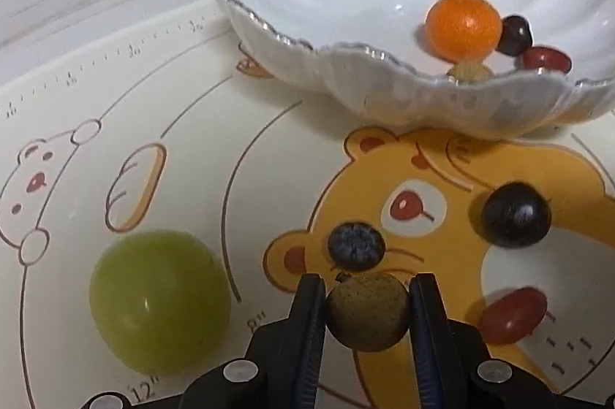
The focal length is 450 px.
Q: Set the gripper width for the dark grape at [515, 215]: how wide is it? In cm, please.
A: Looks like 3.0cm.
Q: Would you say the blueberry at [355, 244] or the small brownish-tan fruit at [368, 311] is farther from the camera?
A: The blueberry, I'd say.
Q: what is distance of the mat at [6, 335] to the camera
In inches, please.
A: It's roughly 5.4in from the lens.
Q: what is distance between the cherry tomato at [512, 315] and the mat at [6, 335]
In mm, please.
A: roughly 206mm
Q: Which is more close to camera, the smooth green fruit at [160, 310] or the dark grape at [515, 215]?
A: The smooth green fruit is nearer.
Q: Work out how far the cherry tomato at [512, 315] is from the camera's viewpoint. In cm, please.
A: Depth: 15.0cm.
